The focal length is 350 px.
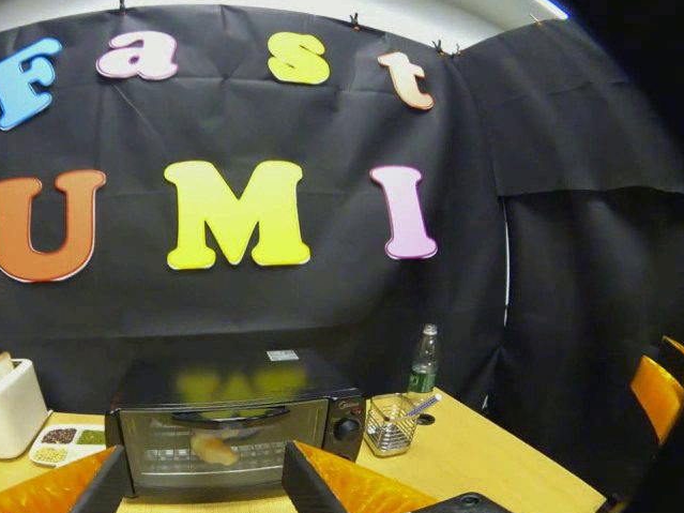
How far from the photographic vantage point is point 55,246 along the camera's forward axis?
0.553m

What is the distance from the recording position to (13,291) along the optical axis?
0.489 metres

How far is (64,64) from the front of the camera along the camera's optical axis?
56.2 centimetres

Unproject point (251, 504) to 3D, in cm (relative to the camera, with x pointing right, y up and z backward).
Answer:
(-8.6, -37.3, -33.5)

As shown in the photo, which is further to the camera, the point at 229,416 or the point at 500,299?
the point at 500,299

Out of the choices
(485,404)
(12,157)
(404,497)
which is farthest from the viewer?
(485,404)

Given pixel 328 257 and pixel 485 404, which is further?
pixel 485 404

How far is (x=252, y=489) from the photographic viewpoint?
34.4cm

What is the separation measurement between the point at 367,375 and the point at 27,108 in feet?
3.917

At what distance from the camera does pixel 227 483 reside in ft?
1.098

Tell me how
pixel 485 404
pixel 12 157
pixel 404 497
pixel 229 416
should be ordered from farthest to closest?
pixel 485 404
pixel 12 157
pixel 229 416
pixel 404 497

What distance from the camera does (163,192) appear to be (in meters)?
0.679

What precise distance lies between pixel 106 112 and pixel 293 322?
2.444 feet

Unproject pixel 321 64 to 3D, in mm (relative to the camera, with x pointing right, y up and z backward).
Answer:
(8, 661, -905)

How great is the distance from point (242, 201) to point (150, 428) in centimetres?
59.6

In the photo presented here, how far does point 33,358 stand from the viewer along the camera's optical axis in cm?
49.7

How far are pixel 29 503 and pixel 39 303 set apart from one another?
2.418ft

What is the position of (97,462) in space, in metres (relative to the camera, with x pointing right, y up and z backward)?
(-0.092, -0.096, -0.089)

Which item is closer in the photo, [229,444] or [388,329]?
[229,444]

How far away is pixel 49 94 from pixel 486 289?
1.367 meters

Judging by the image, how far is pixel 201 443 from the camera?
32.4cm

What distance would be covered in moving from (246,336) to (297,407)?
40.9cm

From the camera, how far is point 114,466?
0.091 m
